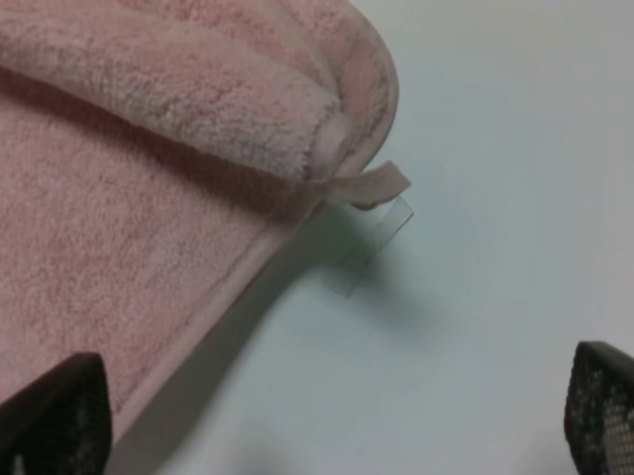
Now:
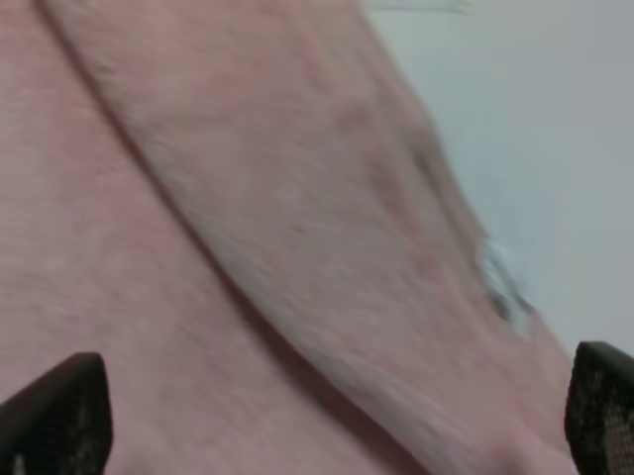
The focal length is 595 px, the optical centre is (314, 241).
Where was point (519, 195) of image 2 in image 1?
out of view
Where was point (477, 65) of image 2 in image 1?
out of view
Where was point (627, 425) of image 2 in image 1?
on the gripper
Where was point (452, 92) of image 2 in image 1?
out of view
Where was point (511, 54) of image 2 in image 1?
out of view
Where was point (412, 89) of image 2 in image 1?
out of view
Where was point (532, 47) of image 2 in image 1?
out of view
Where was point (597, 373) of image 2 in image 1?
on the gripper
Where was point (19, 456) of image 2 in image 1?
on the gripper
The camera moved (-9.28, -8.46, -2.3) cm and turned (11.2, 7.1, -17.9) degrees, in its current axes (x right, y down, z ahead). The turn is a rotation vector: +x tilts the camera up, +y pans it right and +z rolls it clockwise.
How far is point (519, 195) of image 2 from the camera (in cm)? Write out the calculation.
In image 1: out of view, so can't triangulate
Estimated depth ≈ 26.0 cm
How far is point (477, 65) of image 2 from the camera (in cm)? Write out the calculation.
In image 1: out of view, so can't triangulate
Estimated depth ≈ 26.6 cm
